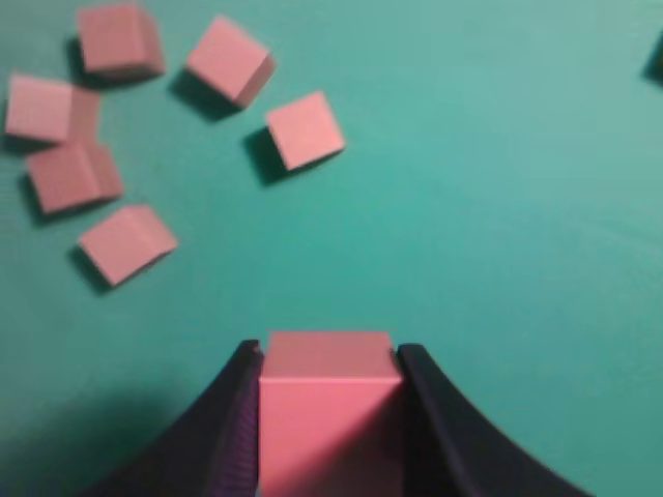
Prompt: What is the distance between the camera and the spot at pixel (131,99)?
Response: 27.8 centimetres

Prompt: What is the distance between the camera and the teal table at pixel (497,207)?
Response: 28.1 centimetres

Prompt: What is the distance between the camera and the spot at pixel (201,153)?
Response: 27.9 centimetres

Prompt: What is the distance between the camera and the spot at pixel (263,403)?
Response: 10.2 centimetres

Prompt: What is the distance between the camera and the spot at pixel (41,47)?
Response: 27.8 centimetres

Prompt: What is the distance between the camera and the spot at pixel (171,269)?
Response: 28.4 centimetres

